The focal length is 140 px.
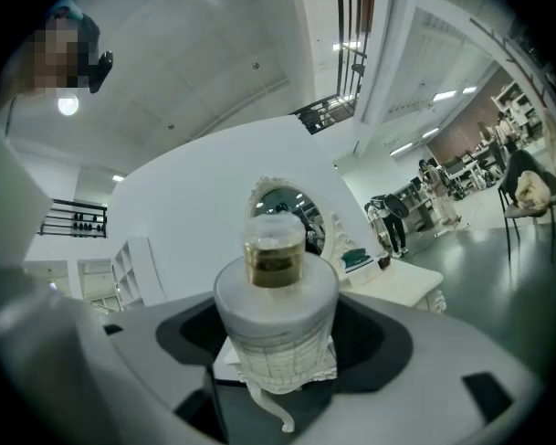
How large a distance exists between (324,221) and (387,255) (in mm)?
418

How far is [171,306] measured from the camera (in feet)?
0.205

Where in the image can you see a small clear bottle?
(275, 306)

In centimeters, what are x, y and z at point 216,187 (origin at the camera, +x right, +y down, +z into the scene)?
(-51.1, -29.1, 107.4)

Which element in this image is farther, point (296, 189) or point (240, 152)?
point (240, 152)

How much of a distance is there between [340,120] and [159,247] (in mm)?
4024

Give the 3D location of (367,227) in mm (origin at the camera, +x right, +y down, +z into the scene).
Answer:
(565, 34, 783)

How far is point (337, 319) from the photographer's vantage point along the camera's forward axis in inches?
3.21

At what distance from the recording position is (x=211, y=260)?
102.5 cm

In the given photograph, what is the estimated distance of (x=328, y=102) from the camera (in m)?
2.696

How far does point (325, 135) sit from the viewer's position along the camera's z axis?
2.578 metres

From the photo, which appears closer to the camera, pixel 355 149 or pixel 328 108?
pixel 328 108

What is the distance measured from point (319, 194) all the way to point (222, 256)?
0.836 m

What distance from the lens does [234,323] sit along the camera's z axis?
69 mm

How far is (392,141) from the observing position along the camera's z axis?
3249mm

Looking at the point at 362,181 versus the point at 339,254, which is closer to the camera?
the point at 339,254

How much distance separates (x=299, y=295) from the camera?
0.075 meters

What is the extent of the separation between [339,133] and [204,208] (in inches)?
119.23
